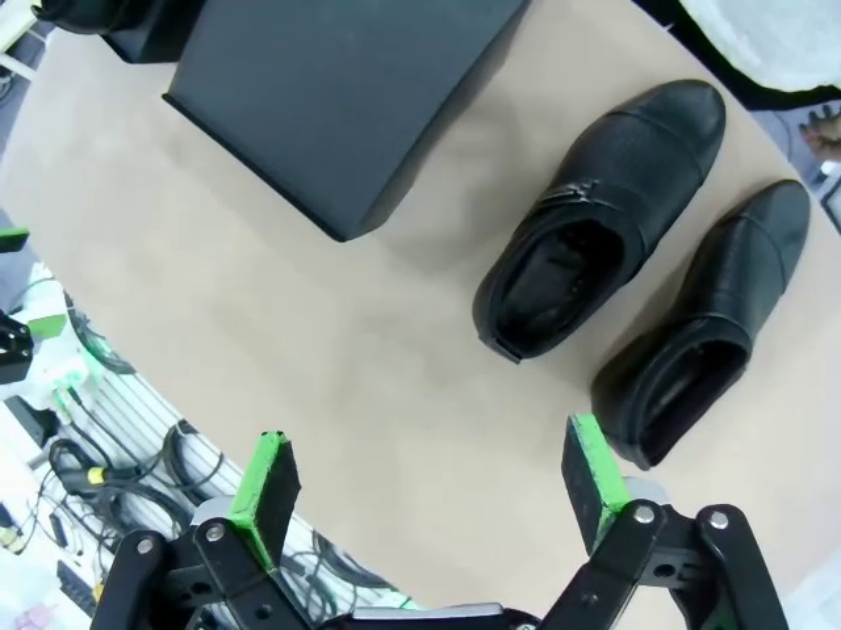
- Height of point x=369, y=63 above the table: 8.6 cm
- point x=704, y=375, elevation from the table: 7.2 cm
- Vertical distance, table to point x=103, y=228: 0.0 cm
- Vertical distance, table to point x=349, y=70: 8.4 cm
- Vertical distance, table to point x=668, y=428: 7.8 cm
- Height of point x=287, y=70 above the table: 7.7 cm
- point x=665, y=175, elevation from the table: 5.6 cm
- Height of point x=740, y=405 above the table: 0.0 cm
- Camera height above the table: 38.8 cm
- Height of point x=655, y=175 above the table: 5.9 cm
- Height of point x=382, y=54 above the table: 9.0 cm
